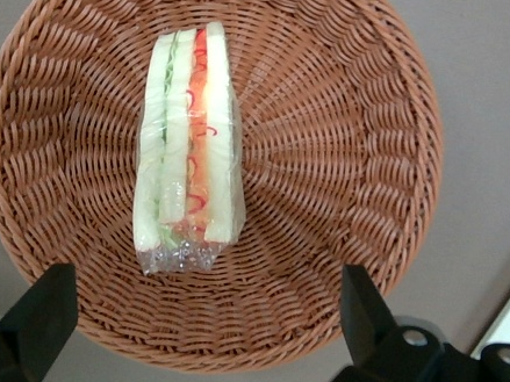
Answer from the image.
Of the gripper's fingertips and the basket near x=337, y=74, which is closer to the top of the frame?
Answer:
the basket near x=337, y=74
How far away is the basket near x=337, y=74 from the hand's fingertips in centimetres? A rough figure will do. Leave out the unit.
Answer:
20
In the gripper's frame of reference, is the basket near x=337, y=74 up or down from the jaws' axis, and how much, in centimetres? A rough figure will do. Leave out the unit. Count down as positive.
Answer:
-6
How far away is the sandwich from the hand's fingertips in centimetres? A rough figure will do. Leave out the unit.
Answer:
8
